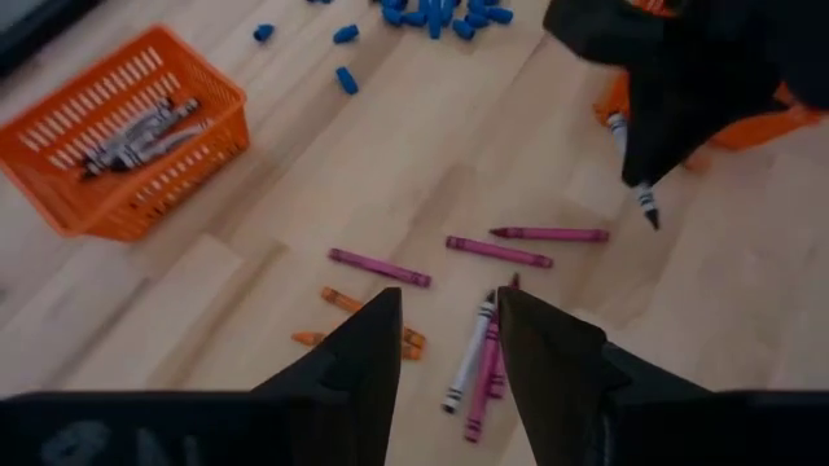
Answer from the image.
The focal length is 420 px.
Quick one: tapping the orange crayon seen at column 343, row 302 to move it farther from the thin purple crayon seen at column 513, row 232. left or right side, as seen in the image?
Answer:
Right
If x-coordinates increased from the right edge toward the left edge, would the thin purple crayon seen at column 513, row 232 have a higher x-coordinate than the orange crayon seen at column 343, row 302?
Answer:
No
